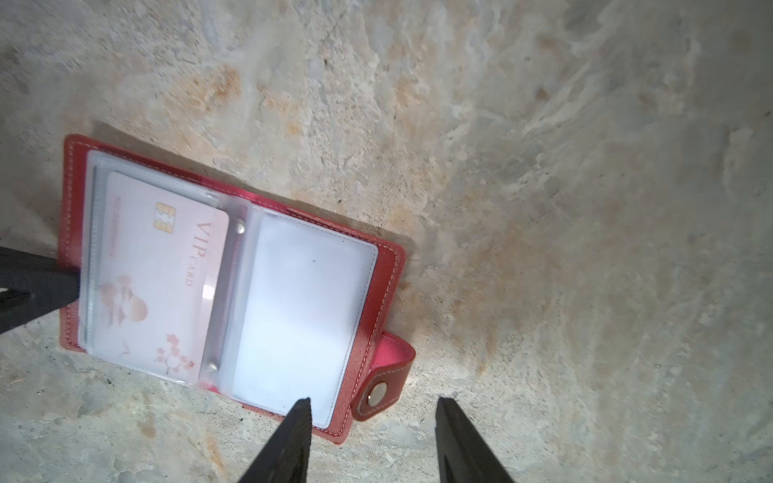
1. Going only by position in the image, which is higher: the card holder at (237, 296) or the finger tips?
the card holder at (237, 296)
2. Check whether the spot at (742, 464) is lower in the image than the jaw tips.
yes
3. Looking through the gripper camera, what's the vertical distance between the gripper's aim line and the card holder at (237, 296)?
0.5 in up
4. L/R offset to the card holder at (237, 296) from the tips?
2.6 in left
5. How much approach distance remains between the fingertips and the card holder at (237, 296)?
2.1 in
